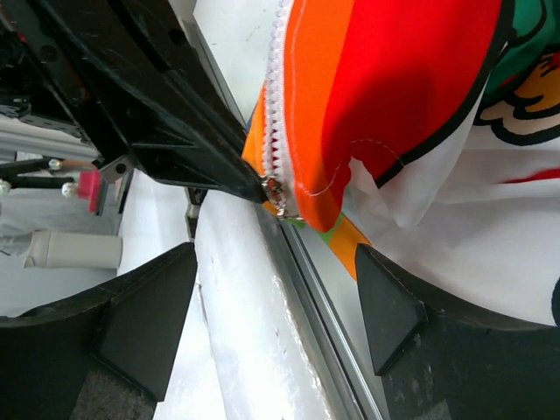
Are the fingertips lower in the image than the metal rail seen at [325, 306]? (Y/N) N
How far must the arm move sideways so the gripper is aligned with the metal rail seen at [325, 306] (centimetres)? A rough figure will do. 3 cm right
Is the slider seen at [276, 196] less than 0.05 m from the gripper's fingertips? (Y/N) Y
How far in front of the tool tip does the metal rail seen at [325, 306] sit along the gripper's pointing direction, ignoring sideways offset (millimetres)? About 7 mm
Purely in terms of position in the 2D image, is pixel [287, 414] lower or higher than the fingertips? Lower
